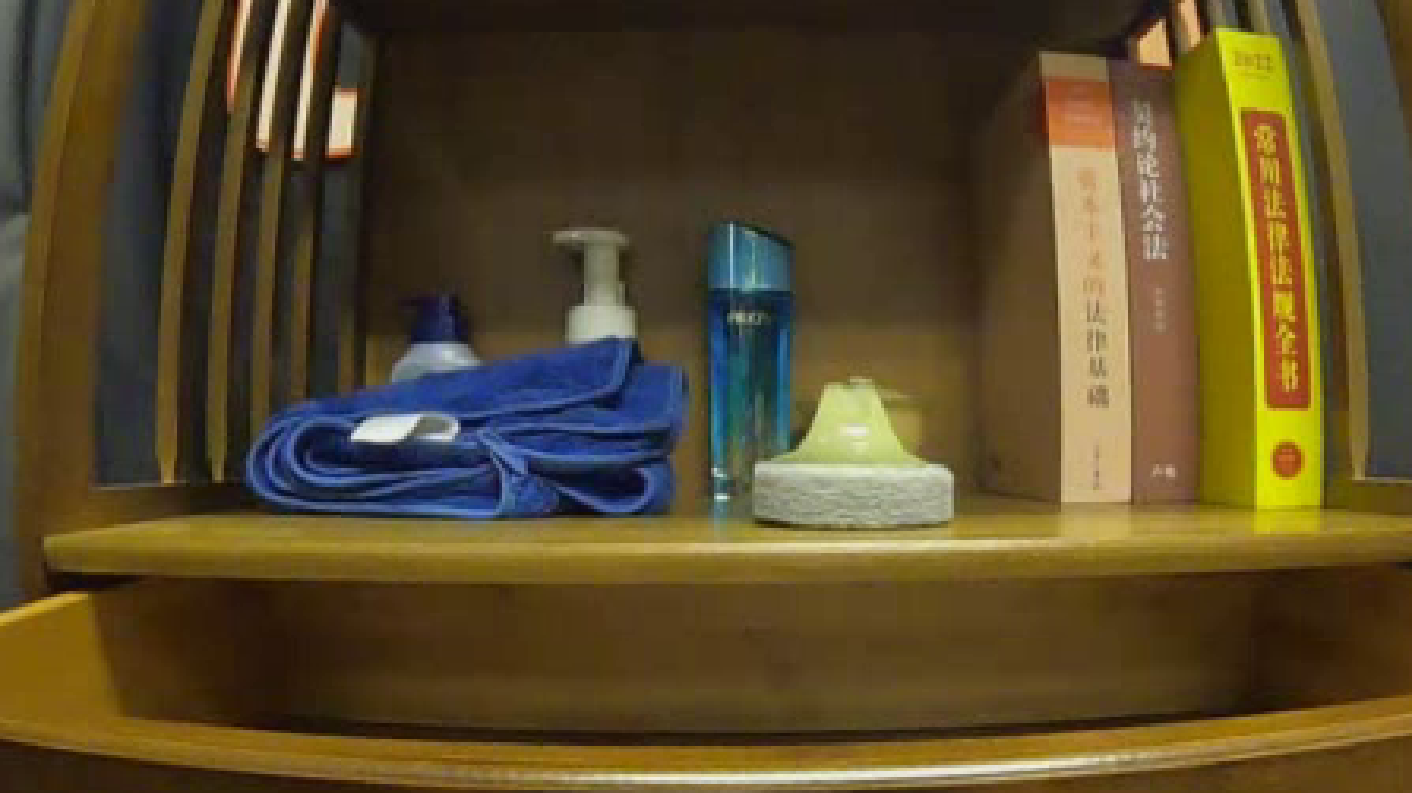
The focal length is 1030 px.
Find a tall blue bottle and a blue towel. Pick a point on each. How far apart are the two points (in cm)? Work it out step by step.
Tall blue bottle: pixel (743, 251), depth ≈ 66.0 cm
Blue towel: pixel (560, 440), depth ≈ 46.4 cm
Gap in the image plane ≈ 17.9 cm
Depth gap = 66.0 − 46.4 = 19.6 cm
Distance = √(gap in the image plane² + depth gap²) = √(17.9² + 19.6²) = 26.5 cm
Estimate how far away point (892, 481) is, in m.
0.392
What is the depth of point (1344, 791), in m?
0.154
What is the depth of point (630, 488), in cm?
48.1
